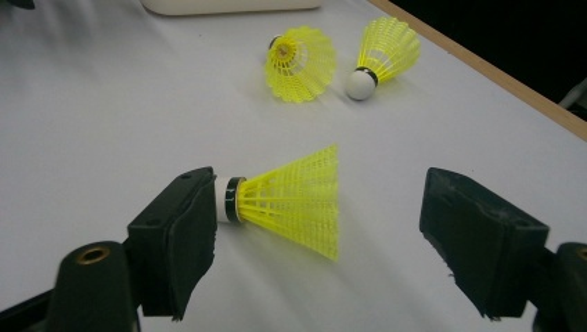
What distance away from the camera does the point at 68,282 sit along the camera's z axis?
0.055 meters

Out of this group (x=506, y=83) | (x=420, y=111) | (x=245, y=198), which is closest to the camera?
(x=245, y=198)

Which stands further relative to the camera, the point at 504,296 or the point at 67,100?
the point at 67,100

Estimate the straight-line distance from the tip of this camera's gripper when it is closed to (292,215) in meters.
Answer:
0.050

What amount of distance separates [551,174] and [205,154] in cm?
30.4

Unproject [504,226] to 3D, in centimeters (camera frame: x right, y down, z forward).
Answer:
(4.7, 1.3, 6.6)

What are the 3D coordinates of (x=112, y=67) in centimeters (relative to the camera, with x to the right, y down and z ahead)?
(-15.8, -8.6, 26.2)

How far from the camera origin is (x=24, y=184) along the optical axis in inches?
6.96

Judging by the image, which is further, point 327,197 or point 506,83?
point 506,83

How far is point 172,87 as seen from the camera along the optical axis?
0.845 feet

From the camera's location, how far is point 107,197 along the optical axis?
7.12 inches

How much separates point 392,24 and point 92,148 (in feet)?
0.906

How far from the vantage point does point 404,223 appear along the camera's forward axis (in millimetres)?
208

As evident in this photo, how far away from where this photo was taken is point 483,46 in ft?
4.464

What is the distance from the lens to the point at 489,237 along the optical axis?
6.9 centimetres

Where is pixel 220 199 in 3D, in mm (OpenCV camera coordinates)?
(-40, 19, 169)

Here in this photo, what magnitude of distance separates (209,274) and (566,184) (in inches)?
12.20

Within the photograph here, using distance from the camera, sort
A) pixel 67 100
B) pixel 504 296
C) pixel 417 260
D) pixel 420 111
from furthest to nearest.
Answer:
pixel 420 111
pixel 67 100
pixel 417 260
pixel 504 296

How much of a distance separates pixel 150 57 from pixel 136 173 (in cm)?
14.0

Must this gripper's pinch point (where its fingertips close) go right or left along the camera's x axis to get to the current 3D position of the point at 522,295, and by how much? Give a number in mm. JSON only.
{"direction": "right", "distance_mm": 43}

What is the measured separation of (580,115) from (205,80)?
5.521 feet

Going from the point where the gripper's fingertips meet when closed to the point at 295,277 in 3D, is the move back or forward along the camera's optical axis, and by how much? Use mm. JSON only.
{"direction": "forward", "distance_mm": 57}

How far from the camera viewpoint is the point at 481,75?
37.5 cm

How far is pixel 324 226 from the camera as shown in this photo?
0.152m

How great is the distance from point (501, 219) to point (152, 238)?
7.7 centimetres

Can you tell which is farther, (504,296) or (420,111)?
(420,111)

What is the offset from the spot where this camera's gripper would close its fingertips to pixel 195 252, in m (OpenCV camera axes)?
(-0.034, 0.016, -0.035)
